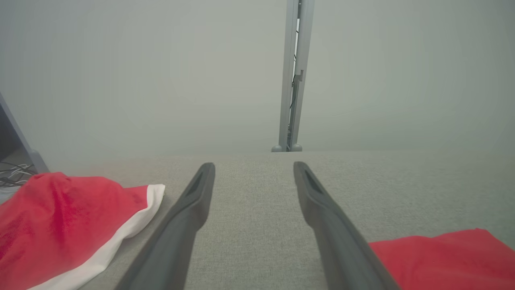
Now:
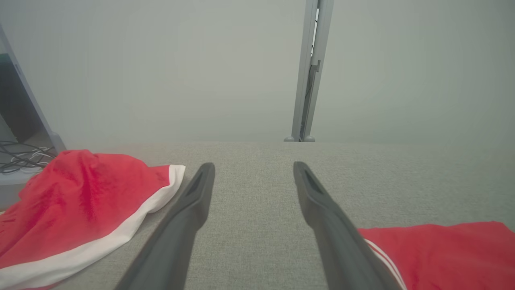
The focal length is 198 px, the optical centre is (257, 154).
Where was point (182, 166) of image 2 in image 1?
[162, 186]
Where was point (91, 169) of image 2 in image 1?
[63, 194]
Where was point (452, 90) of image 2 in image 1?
[432, 94]
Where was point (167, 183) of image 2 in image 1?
[145, 206]
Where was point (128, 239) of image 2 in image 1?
[103, 269]
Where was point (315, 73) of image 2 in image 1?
[299, 82]
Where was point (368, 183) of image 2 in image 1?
[353, 193]
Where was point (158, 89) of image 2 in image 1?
[141, 102]
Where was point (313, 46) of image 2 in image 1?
[295, 55]
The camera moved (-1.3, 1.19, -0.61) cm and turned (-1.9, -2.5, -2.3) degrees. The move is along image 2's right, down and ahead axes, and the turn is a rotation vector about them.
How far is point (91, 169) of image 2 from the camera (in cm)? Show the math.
Same point in image 1: (63, 194)
Lens distortion: too large to triangulate
Depth by eye: about 24.3 cm
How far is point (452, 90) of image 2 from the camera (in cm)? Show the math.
Same point in image 1: (432, 94)
Lens distortion: too large to triangulate
Depth by eye: about 61.0 cm
